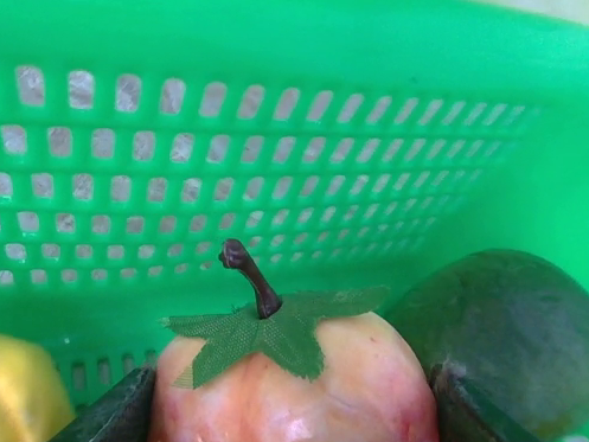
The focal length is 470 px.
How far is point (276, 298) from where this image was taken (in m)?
0.090

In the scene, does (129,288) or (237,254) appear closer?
(237,254)

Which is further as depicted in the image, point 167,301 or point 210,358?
point 167,301

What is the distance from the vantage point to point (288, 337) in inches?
3.19

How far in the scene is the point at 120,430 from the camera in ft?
0.236

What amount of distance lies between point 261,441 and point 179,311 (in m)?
0.091

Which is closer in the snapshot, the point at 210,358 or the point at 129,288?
the point at 210,358

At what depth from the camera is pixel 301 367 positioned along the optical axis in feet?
0.247

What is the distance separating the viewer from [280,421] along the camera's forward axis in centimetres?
7.0

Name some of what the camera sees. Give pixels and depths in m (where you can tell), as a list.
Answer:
- peach [290,424]: 0.070 m
- basket [256,34]
- dark green fruit [504,331]

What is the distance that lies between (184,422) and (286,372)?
0.019m

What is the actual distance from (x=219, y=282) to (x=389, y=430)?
9.6cm

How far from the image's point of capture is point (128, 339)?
0.471 feet

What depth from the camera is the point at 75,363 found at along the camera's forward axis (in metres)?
0.135

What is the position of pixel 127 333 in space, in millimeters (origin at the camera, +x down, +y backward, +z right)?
(35, -144, -53)

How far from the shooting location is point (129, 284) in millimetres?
145

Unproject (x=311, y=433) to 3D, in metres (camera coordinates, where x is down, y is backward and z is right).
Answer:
(0.032, -0.069, 0.002)

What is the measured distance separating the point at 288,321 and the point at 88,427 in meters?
0.036
